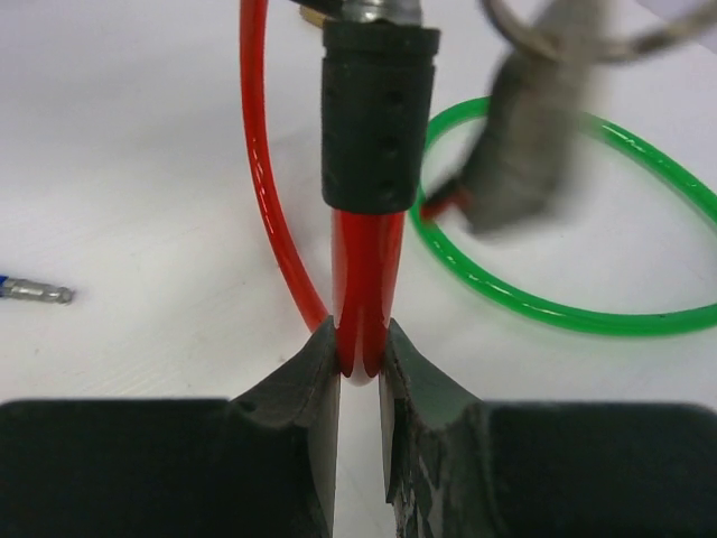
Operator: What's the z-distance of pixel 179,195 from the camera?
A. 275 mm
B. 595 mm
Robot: A
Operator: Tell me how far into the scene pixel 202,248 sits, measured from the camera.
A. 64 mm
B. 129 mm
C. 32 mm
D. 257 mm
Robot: D
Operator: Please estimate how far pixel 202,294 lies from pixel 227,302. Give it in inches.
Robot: 0.6 in.
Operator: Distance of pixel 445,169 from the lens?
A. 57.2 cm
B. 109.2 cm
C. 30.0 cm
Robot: C
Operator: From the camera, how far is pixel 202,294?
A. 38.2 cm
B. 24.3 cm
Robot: B
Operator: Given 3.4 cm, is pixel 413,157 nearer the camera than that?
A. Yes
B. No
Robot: B
